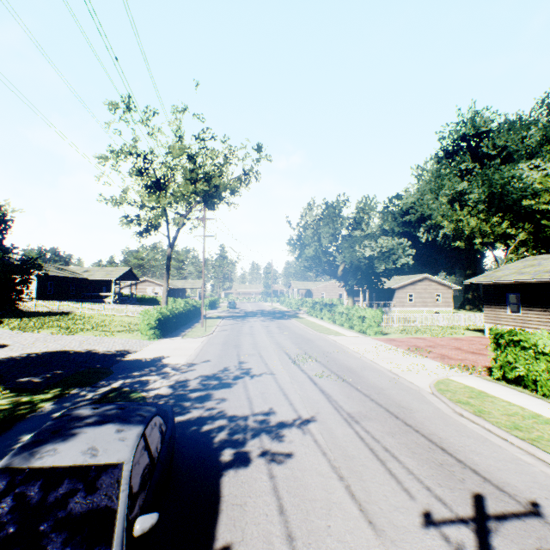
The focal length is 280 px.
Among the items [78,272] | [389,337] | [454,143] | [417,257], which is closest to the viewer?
[389,337]

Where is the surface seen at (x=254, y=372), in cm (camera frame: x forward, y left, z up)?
(1196, 88, -424)

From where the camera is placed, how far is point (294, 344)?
18.6m

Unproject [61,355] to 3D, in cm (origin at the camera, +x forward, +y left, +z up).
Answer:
(1391, 1080, -406)

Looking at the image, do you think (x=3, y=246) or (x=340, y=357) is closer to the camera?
(x=3, y=246)

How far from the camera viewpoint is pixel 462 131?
53281 millimetres

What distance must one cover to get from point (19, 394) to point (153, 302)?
173 ft

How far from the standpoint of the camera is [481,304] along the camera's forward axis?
55.9 meters

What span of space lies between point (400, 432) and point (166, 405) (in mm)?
5684

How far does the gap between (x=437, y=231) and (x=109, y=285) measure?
65.0 m

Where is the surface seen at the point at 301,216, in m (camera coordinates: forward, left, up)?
(30.12, -2.87, 6.45)

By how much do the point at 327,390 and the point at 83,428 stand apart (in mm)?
7856

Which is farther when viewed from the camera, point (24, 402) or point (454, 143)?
point (454, 143)

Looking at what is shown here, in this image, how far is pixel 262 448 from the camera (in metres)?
6.20

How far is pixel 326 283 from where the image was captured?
76.1m

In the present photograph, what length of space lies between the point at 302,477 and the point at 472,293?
65.6m

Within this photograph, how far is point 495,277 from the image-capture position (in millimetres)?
21094

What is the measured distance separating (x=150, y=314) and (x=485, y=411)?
1882 centimetres

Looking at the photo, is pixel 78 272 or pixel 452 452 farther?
pixel 78 272

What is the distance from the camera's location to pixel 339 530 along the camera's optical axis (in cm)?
406

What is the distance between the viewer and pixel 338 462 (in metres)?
5.68

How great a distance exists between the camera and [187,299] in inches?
2359

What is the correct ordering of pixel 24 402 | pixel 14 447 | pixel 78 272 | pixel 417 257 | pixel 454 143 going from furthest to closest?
pixel 417 257 → pixel 454 143 → pixel 78 272 → pixel 24 402 → pixel 14 447
